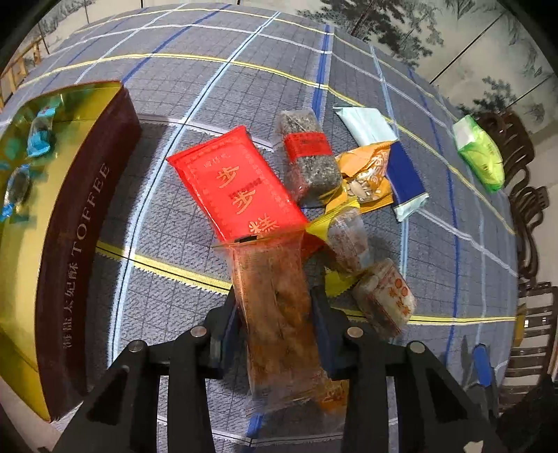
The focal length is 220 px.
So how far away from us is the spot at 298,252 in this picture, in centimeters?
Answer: 11.5 centimeters
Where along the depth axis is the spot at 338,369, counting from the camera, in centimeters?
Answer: 6.3 centimeters
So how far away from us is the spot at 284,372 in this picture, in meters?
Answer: 0.095 meters
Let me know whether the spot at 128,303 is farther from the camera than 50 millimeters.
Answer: Yes
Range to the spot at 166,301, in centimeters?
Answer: 11.4 centimeters
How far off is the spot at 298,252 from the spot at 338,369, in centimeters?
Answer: 6.5 centimeters
